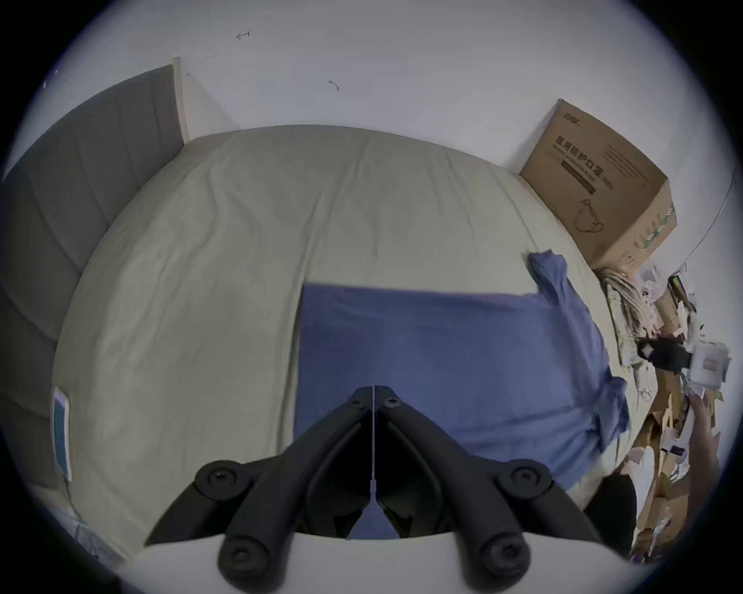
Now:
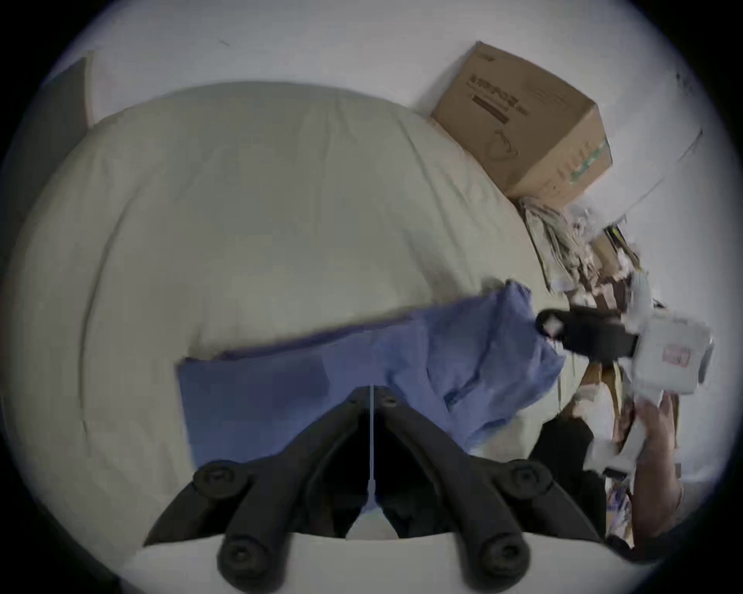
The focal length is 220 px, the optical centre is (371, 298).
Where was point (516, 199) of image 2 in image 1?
[599, 272]
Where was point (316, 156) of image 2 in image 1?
[469, 246]
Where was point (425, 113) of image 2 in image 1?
[516, 173]
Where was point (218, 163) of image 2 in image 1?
[390, 241]
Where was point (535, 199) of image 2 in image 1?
[615, 273]
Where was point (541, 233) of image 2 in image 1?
[618, 308]
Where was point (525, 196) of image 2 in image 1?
[607, 269]
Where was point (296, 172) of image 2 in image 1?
[462, 265]
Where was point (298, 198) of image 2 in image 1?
[472, 297]
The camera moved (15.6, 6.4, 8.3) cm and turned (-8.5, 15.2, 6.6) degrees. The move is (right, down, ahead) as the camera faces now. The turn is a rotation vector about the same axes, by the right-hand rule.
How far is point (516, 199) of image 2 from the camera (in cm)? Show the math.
In image 1: (599, 272)
Lens distortion: too large to triangulate
Depth ≈ 61.2 cm
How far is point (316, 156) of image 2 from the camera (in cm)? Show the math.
In image 1: (469, 246)
Lens distortion: too large to triangulate
Depth ≈ 30.9 cm
